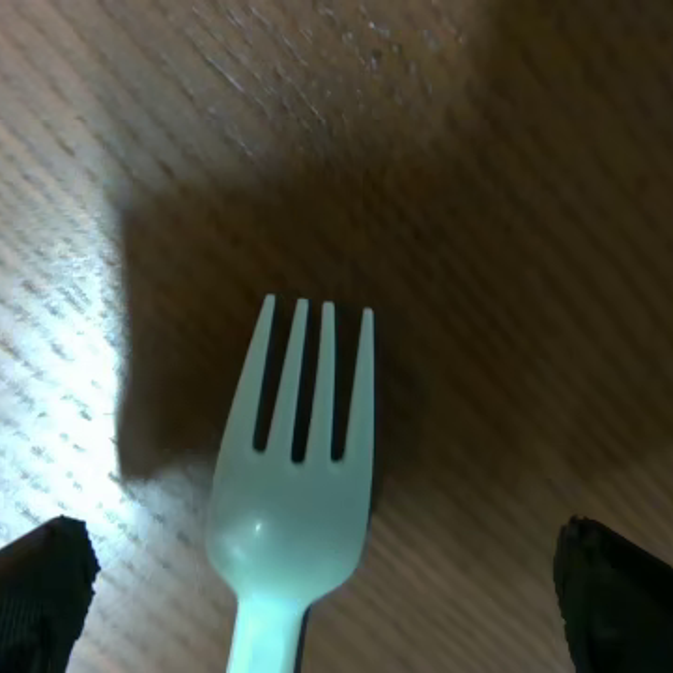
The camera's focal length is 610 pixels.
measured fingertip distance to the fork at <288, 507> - 0.8 centimeters
